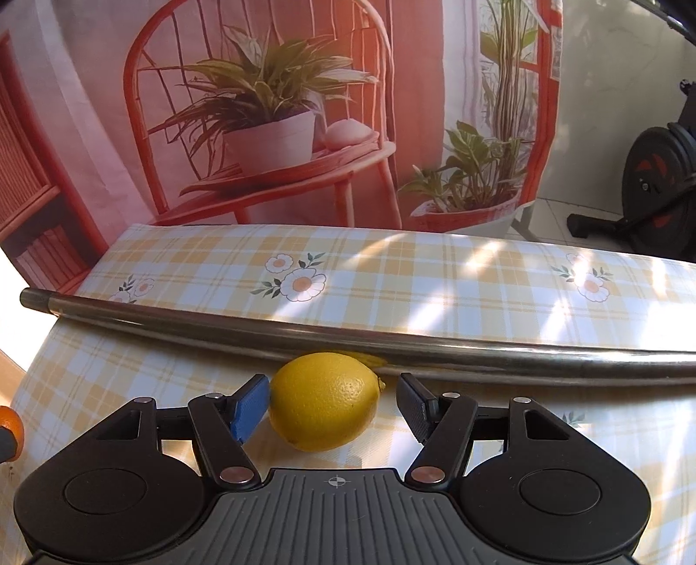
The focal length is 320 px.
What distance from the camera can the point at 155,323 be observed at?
23.9cm

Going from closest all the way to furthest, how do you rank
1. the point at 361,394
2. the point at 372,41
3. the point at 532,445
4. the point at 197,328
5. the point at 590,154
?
the point at 532,445 < the point at 361,394 < the point at 197,328 < the point at 372,41 < the point at 590,154

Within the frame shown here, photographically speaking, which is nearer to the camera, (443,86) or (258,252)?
(258,252)

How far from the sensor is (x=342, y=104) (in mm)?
439

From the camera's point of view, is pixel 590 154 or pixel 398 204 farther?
pixel 590 154

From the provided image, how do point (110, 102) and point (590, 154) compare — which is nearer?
point (110, 102)

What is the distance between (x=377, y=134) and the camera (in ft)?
1.647

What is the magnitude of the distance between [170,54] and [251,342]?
39.3 centimetres

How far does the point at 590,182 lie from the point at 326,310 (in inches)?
52.78

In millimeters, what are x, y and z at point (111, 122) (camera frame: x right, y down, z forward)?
(-310, -253, 319)

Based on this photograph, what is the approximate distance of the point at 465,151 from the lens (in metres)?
0.586

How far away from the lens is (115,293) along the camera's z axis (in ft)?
1.023

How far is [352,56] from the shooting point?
1.257 ft

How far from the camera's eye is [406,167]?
1.900ft

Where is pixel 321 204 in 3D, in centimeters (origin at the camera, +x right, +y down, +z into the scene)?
(-2.1, -17.2, 54.7)

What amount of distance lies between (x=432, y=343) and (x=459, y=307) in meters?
0.066

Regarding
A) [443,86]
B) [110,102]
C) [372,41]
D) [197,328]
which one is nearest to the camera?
[197,328]

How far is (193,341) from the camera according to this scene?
23.0 centimetres

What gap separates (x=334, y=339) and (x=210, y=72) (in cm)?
39.6

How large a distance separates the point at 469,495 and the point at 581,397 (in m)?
0.192

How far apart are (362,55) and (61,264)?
0.595 m

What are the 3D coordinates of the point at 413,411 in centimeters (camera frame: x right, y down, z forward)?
(2.8, 3.8, 10.9)

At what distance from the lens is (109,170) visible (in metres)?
0.366
